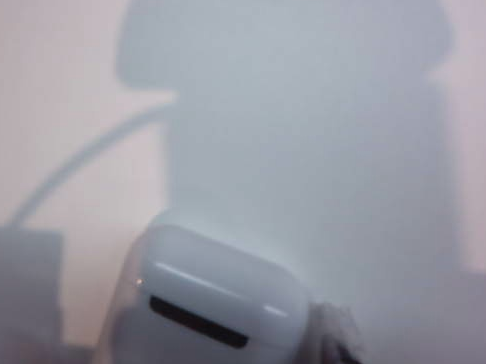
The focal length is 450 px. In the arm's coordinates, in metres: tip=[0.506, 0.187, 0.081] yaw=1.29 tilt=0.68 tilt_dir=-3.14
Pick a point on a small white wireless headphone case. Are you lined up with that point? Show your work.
Small white wireless headphone case: at (205, 328)
Going straight down, the gripper lands at: (155, 332)
Offset right in the picture ≈ 0.012 m
Offset up in the picture ≈ 0.002 m
Picture right, in the arm's axes = (cos(yaw), sin(yaw)) = (cos(1.29), sin(1.29)) = (0.277, 0.961)
Picture up, in the arm's axes = (-sin(yaw), cos(yaw)) = (-0.961, 0.277)
Move = offset right · picture right + offset up · picture up = 0.012 · (0.277, 0.961) + 0.002 · (-0.961, 0.277) = (0.001, 0.012) m
Target = tip + move = (0.506, 0.187) + (0.001, 0.012) = (0.507, 0.199) m
Distance to move = √(0.001² + 0.012²) = 0.012 m
Lined up (within 0.02 m)? 0.012 < 0.02, so yes
